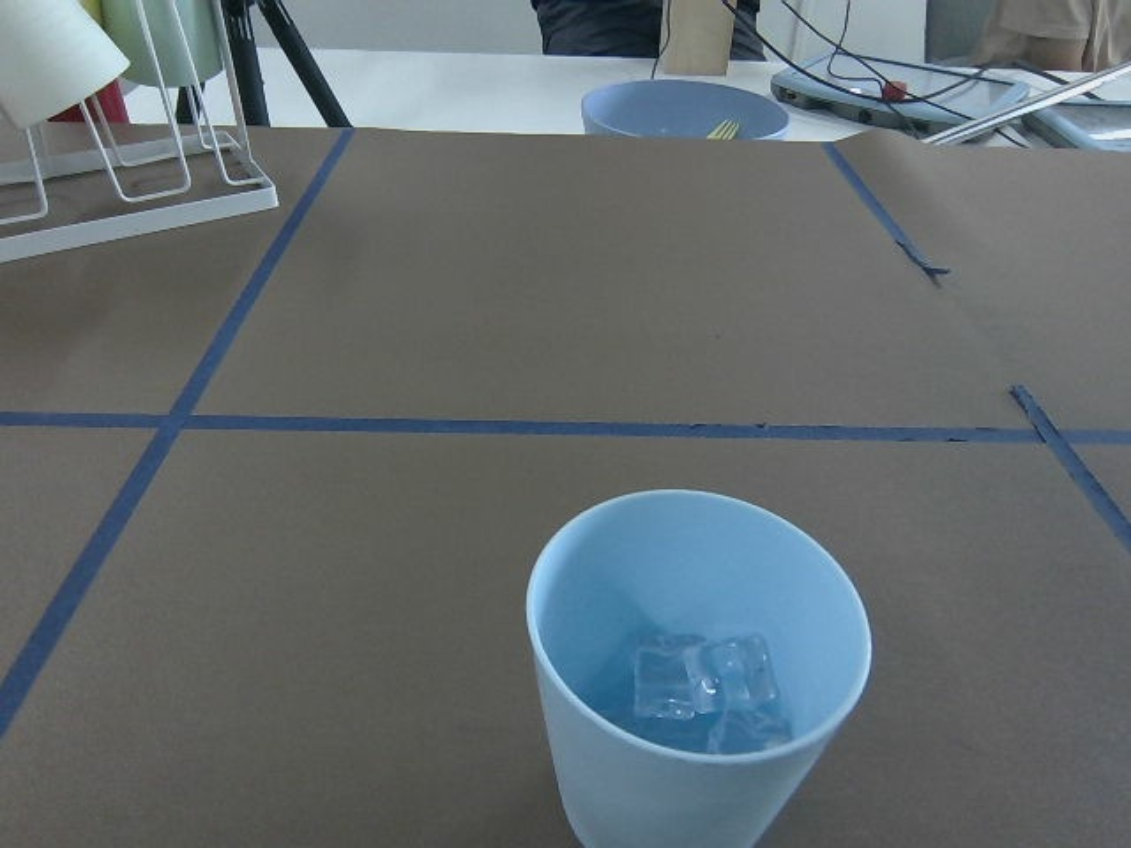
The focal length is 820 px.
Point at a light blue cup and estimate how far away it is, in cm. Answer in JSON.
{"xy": [674, 560], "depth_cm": 22.2}
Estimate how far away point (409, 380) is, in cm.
40.0
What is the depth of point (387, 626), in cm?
28.4
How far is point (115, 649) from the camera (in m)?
0.273
